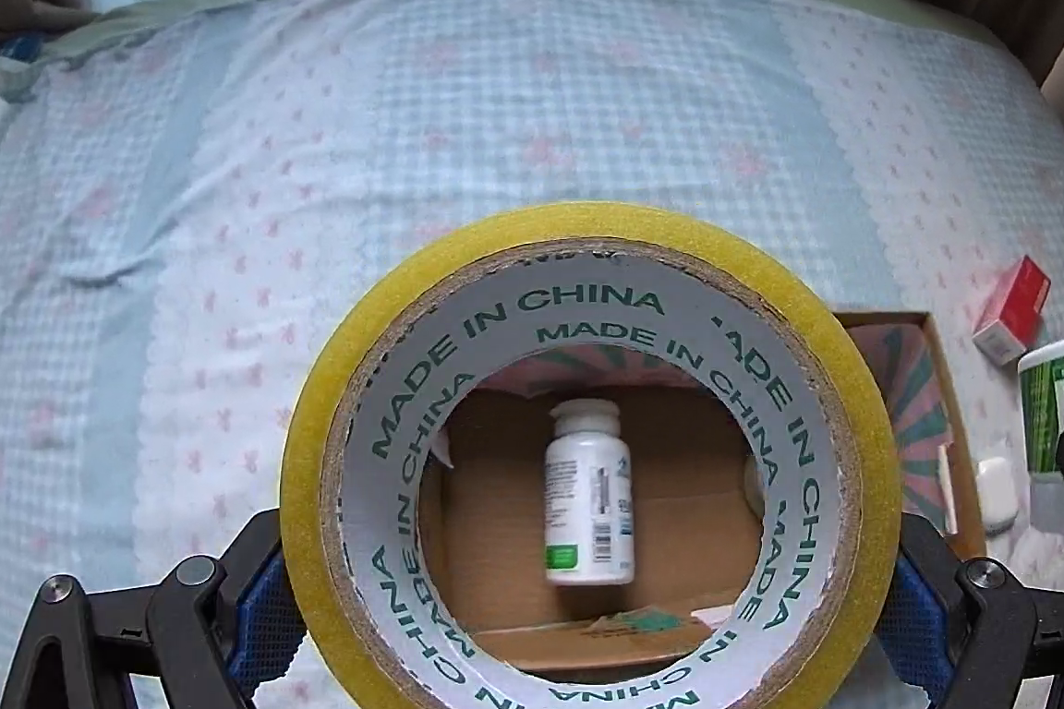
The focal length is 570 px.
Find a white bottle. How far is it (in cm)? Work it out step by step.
Pixel: (590, 497)
Opposite edges: (545, 492), (631, 492)
Apparent size = 631 − 545 = 86 px
True size ≈ 4.7 cm
Depth = focal length × true size / apparent size = 570 × 4.7 / 86 = 31.2 cm
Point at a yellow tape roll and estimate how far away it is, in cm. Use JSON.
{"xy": [513, 280], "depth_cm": 9.3}
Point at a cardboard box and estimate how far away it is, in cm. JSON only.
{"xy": [697, 534], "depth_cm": 33.2}
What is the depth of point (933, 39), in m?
0.622
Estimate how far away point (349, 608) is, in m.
0.072
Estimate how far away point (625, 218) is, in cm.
9.3
